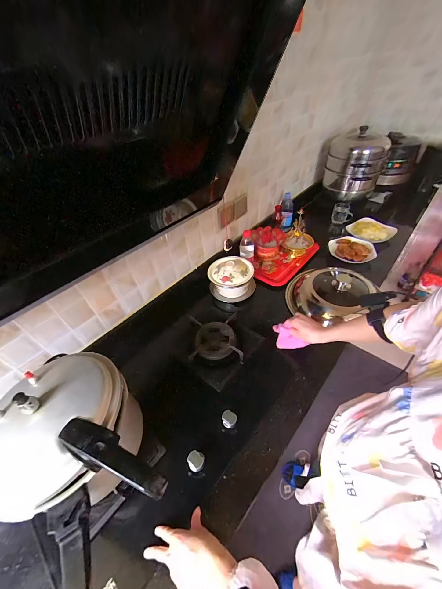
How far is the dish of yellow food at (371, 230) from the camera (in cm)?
117.2
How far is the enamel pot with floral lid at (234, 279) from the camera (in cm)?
96.8
